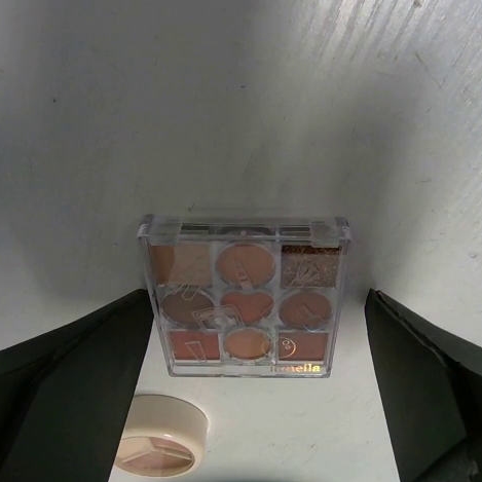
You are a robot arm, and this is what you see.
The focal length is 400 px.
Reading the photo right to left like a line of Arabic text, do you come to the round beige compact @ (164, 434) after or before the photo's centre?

after

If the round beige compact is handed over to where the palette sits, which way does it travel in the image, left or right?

right

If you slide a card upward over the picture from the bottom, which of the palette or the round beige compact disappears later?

the palette

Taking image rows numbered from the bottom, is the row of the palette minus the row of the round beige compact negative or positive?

positive

